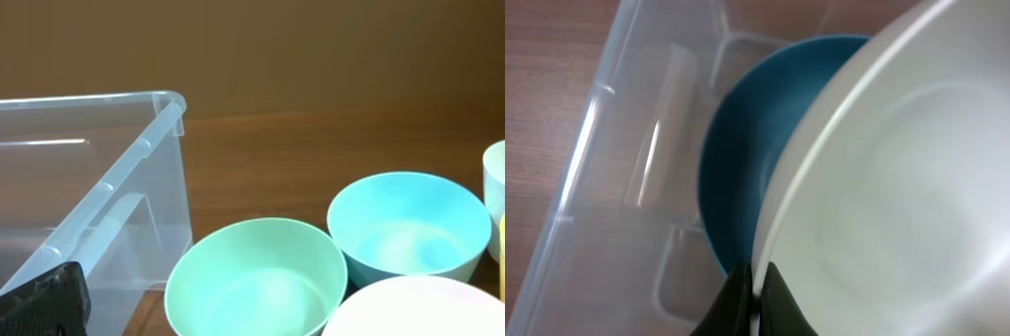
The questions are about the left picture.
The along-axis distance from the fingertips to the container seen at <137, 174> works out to 15.9 cm.
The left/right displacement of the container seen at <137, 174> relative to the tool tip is 10.6 cm to the left.
